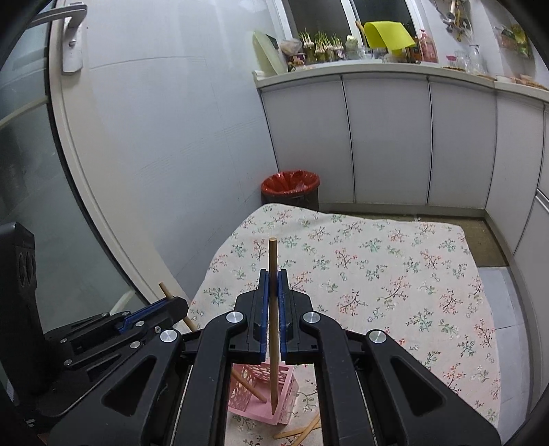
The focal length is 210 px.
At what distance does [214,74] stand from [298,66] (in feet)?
2.80

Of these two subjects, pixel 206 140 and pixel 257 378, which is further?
pixel 206 140

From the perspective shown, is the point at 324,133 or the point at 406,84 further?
the point at 324,133

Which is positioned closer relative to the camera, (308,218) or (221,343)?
(221,343)

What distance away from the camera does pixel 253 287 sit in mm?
428

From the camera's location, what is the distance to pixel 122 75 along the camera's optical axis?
30.8 cm

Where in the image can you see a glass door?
(51, 172)

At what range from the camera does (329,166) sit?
0.99 metres

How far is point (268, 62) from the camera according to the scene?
0.86m

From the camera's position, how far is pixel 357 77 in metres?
0.69

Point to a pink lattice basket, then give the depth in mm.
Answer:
(264, 388), 245 mm

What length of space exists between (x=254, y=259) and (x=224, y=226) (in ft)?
0.95

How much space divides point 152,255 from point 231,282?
0.596ft

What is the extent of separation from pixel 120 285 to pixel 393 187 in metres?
1.10

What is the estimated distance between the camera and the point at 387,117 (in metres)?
0.74

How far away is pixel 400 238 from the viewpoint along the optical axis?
17.06 inches

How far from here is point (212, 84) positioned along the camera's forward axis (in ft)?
1.98

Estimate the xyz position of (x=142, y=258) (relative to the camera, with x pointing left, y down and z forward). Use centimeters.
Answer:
(23.2, 6.0, 31.8)

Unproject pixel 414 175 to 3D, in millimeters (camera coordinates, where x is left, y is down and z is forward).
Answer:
(-666, -233, 830)
